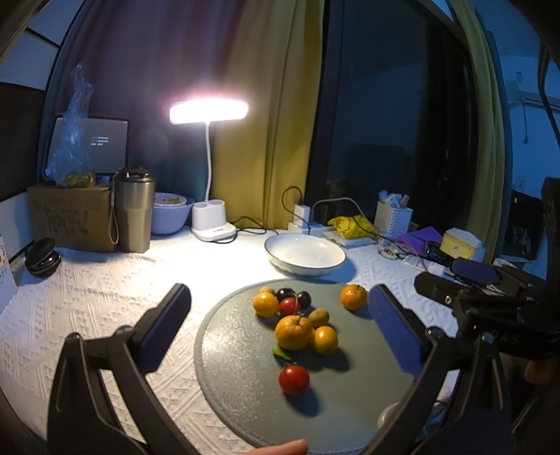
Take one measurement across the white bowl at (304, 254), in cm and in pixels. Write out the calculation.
Real span ≈ 17.0 cm
Edge pixels: (266, 250), (344, 260)
Apparent span = sqrt((344 - 266)^2 + (260 - 250)^2) = 79 px
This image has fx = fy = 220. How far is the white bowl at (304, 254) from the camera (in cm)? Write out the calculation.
Depth = focal length * real span / apparent span = 220 * 17.0 / 79 = 47.3 cm
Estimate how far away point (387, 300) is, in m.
0.087
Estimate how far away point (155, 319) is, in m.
0.072
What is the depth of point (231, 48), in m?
0.416
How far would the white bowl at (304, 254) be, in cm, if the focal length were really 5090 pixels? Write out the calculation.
Depth = focal length * real span / apparent span = 5090 * 17.0 / 79 = 1095.3 cm
